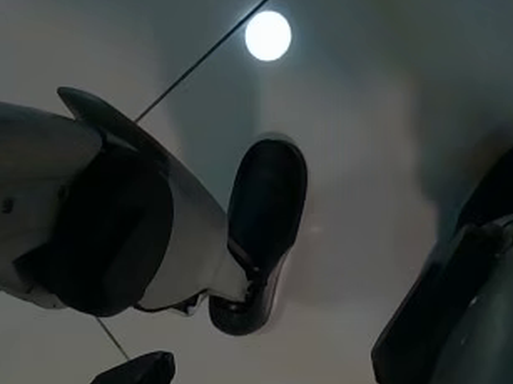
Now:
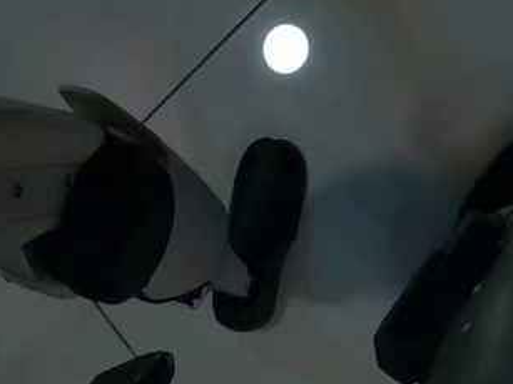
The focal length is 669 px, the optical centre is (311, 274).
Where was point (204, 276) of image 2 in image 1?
[201, 283]
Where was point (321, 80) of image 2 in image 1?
[320, 81]
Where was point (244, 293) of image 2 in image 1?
[241, 297]
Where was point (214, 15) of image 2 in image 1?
[213, 12]
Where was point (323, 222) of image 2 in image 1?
[321, 226]
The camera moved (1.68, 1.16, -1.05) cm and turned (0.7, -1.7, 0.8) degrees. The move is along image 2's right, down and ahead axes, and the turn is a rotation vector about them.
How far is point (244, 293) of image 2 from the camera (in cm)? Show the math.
Match in image 1: (241, 297)
Lens distortion: small
Corrected for the turn = (241, 297) rotated by (-0.7, 1.7, -0.8) degrees = (261, 306)
Shift in x = 261 - 244 = 17 px
Pixels from centre = 261 - 311 = -50 px
Depth = (focal length * move right - pixels from centre * move ahead) / shift = (669 * 1.68 - (-50) * (-1.05)) / 17 = (1123.92 - 52.5) / 17 = 1071.42 / 17 = 63.0 cm
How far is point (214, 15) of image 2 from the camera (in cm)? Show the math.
Match in image 1: (213, 12)
Lens distortion: small
Corrected for the turn = (213, 12) rotated by (-0.7, 1.7, -0.8) degrees = (230, 24)
Shift in x = 230 - 214 = 16 px
Pixels from centre = 230 - 311 = -81 px
Depth = (focal length * move right - pixels from centre * move ahead) / shift = (669 * 1.68 - (-81) * (-1.05)) / 16 = (1123.92 - 85.05) / 16 = 1038.87 / 16 = 64.9 cm
